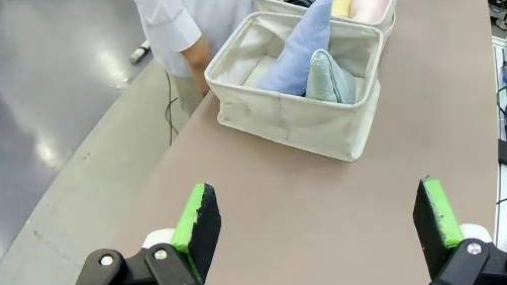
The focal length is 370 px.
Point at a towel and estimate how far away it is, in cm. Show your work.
Pixel: (330, 83)
Edges: (330, 101), (335, 61)
Size in pixels = √((335 - 330)² + (101 - 61)²) = 40 px
Physical size ≈ 6.2 cm
Distance from the camera = focal length · physical size / size in pixels = 370 · 6.2 / 40 = 57.4 cm
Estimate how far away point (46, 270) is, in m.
1.180
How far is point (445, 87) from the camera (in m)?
0.761
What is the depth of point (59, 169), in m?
1.563
